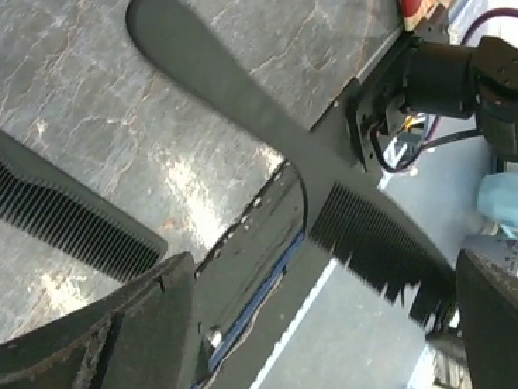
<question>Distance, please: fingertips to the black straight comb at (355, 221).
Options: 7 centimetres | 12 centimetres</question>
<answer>7 centimetres</answer>
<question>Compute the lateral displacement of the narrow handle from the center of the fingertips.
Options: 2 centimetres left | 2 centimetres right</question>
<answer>2 centimetres left</answer>
